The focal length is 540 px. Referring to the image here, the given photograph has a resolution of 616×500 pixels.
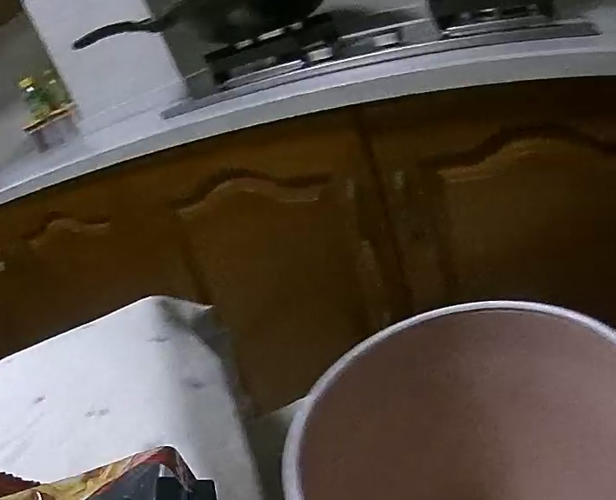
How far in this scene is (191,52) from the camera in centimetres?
113.1

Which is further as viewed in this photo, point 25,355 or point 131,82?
point 131,82

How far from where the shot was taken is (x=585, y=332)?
0.28 metres

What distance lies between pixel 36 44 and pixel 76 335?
136.8 centimetres

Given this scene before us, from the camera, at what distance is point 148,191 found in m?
0.91

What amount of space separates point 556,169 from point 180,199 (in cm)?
59.0

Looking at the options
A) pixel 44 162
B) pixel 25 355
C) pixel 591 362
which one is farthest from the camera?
pixel 44 162

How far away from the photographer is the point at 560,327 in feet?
0.98

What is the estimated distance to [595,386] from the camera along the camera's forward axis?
0.934 ft

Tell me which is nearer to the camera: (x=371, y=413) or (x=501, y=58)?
(x=371, y=413)

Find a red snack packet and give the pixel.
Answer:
(79, 497)

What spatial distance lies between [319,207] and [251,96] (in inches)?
7.72

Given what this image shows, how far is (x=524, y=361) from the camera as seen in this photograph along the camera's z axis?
32.4cm

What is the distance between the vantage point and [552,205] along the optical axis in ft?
2.15

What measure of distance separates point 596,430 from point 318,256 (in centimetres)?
58.3

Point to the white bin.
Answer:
[484,454]

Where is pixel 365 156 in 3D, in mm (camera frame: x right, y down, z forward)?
(82, -128, 729)

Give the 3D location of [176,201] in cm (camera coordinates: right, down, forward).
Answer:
(-22.0, -8.5, 89.2)

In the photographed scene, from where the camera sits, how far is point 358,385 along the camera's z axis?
31.4cm
